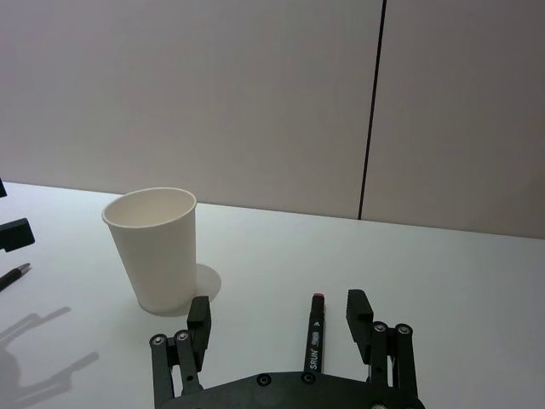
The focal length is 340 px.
What does the cup measure lengthwise? Tell me briefly.
Probably 12.9 cm.
How wide should I open the fingers to get around the cup? Tell me briefly.
7.2 cm
